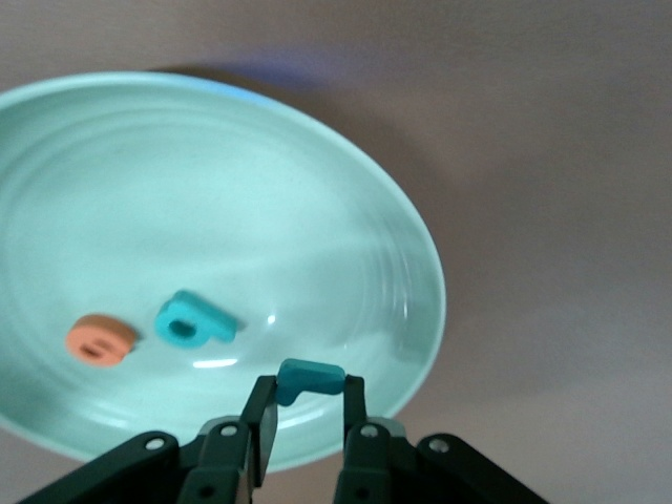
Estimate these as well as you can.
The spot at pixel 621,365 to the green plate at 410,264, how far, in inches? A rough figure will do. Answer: 7 inches
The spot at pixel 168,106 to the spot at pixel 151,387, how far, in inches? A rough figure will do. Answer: 6 inches
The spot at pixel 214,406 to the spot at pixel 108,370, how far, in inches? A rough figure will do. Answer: 2 inches
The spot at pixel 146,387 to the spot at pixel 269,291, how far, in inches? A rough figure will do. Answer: 3 inches
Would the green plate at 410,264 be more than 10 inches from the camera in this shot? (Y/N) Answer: N
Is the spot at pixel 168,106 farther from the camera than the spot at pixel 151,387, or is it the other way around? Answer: The spot at pixel 151,387
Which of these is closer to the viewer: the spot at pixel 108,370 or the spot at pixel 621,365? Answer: The spot at pixel 108,370
